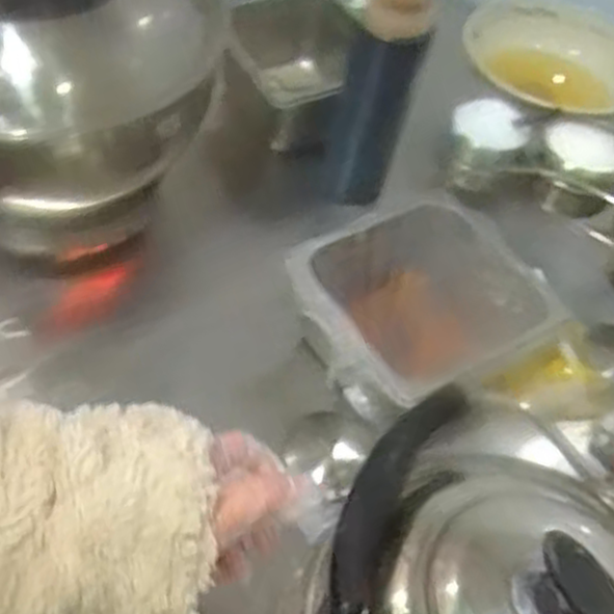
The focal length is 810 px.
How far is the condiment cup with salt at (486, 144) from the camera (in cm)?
79.6
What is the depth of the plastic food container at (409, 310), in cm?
63.7
